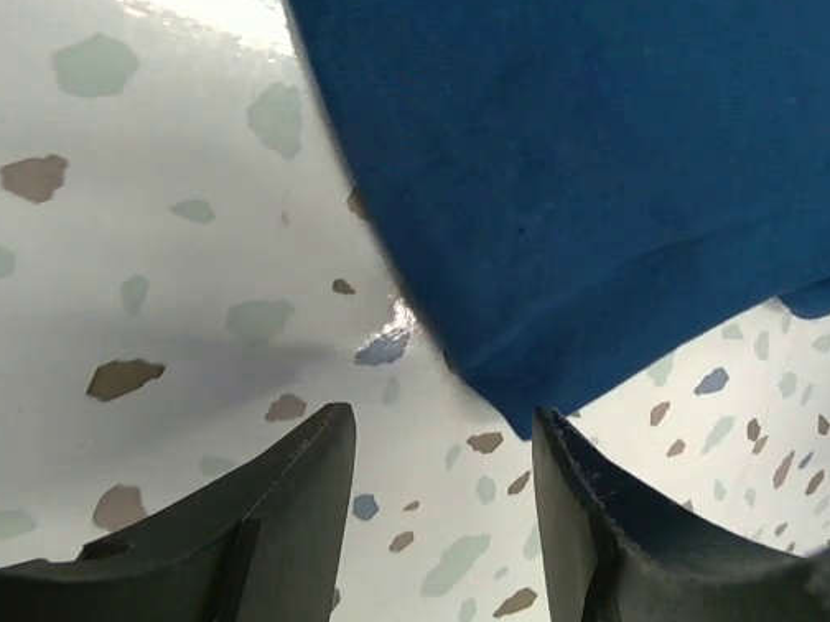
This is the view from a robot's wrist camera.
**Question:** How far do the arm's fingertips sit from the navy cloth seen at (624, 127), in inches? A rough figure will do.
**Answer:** That's about 4 in.

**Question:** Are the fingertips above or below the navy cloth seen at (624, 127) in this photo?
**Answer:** The fingertips appear below the navy cloth seen at (624, 127) in the photo.

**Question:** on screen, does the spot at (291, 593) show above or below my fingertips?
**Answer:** In the image, the spot at (291, 593) is below the fingertips.

